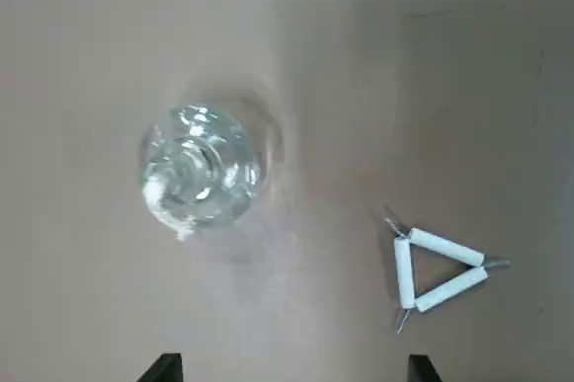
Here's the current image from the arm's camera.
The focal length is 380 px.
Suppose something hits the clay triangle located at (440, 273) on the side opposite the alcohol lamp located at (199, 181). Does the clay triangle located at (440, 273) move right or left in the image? left
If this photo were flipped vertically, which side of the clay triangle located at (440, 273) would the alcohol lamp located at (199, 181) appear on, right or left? left
